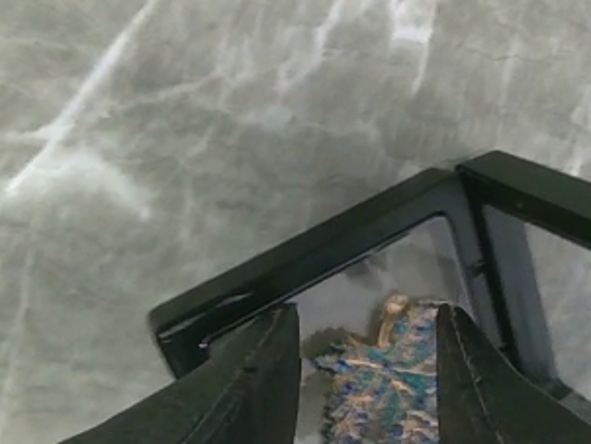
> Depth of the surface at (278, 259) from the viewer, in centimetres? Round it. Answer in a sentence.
From where the picture was taken, the surface at (278, 259) is about 15 cm away.
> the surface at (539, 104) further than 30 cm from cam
no
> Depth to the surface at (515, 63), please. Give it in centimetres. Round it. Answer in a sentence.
From the viewpoint of this photo, the surface at (515, 63) is 17 cm away.
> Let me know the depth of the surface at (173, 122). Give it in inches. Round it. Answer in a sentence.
The estimated depth of the surface at (173, 122) from the camera is 6 in.
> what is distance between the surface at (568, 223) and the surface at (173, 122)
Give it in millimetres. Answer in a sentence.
Going straight from the surface at (568, 223) to the surface at (173, 122) covers 72 mm.
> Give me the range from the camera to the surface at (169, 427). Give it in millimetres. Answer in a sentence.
Relative to the camera, the surface at (169, 427) sits at a depth of 89 mm.
